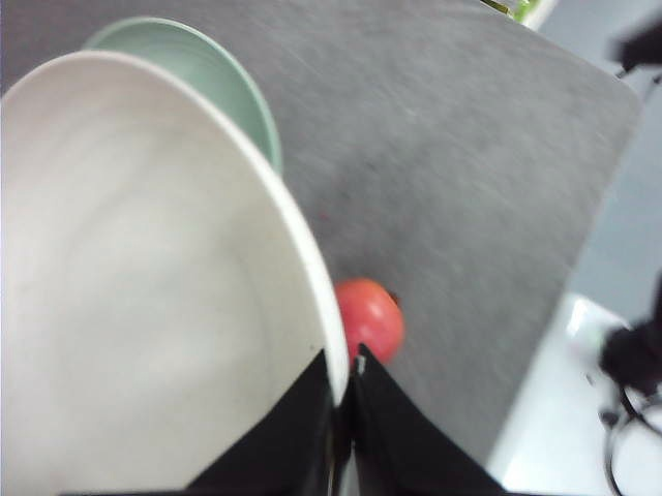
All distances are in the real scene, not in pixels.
1. Give an estimate of the distance between the spot at (107, 157) and the spot at (344, 306).
The actual distance between the spot at (107, 157) and the spot at (344, 306) is close to 23.0 cm.
2. Given the spot at (107, 157) and the spot at (344, 306), return the one farther from the camera.
Of the spot at (107, 157) and the spot at (344, 306), the one sitting further away is the spot at (344, 306).
3. Estimate how far from the lens the spot at (477, 342) is.
Along the camera's viewing axis, the spot at (477, 342) is 45.1 cm out.
